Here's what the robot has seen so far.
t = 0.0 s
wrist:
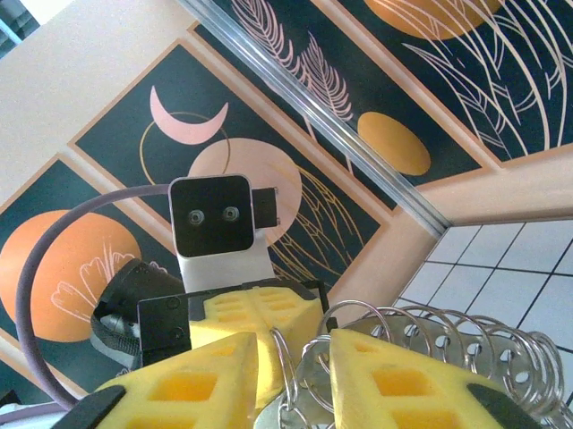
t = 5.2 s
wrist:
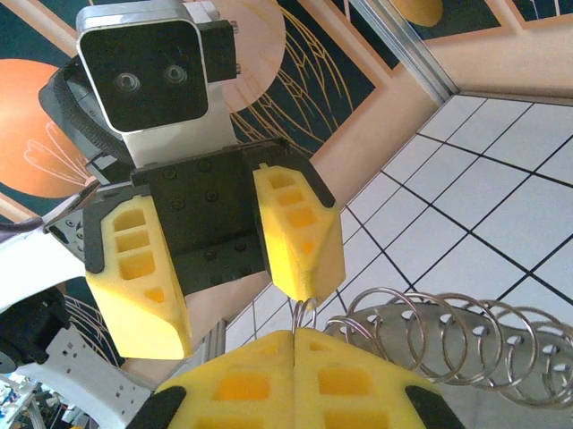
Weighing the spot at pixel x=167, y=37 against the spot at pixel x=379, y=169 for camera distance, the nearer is the spot at pixel x=167, y=37.
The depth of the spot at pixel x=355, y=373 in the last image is 7.0 centimetres.
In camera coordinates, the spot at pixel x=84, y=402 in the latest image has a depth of 46.7 centimetres.
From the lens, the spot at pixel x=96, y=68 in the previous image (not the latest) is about 72.6 centimetres away.
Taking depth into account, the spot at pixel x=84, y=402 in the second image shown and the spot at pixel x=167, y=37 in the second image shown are 51.2 centimetres apart.
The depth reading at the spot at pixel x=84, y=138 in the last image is 22.9 centimetres.
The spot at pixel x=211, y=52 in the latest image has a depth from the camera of 14.4 centimetres.
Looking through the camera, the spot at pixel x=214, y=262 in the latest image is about 18.1 centimetres away.
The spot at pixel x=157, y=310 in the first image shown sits 17.0 centimetres from the camera.
